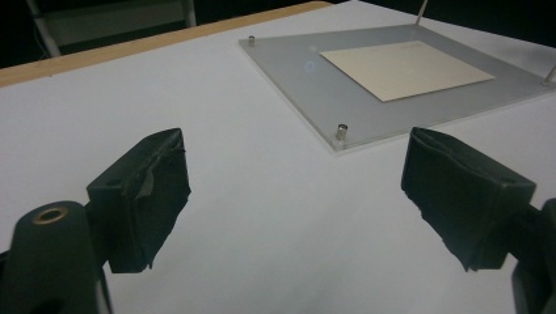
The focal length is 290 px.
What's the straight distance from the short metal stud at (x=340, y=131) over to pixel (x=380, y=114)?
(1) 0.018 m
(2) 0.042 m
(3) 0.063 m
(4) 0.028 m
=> 3
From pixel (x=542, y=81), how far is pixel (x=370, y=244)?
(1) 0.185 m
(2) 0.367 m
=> 2
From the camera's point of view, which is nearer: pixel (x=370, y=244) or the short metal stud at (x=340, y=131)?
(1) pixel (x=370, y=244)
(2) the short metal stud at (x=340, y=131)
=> 1
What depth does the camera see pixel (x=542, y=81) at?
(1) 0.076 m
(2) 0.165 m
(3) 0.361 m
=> 3
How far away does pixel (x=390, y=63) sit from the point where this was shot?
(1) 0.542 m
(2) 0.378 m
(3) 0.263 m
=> 2
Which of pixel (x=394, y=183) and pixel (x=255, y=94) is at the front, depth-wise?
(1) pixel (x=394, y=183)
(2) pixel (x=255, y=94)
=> 1
